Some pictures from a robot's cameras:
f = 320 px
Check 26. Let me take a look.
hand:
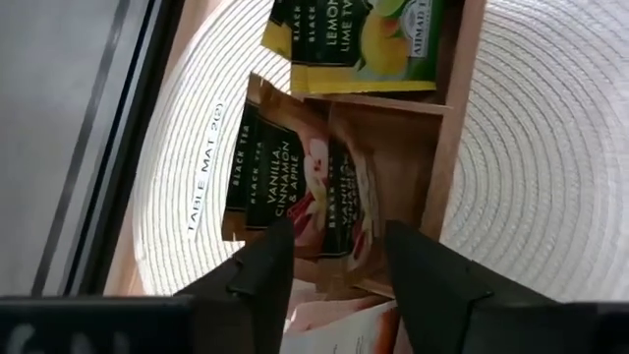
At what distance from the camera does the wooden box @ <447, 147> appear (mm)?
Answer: 127 mm.
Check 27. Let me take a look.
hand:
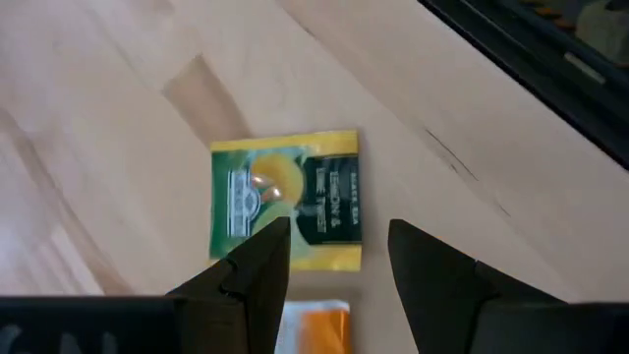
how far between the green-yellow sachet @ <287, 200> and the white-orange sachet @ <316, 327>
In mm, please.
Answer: I get 61 mm.
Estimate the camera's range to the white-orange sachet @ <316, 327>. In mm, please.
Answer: 146 mm from the camera.
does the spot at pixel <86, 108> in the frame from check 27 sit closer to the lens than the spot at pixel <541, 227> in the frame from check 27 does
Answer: no
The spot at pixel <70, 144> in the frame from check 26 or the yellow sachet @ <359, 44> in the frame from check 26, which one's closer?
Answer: The yellow sachet @ <359, 44> in the frame from check 26 is in front.
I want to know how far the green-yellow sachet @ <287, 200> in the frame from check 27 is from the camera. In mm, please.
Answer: Depth: 158 mm.
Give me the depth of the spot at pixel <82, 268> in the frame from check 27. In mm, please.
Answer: 174 mm or so.
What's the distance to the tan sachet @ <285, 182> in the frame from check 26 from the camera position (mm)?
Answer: Depth: 127 mm.
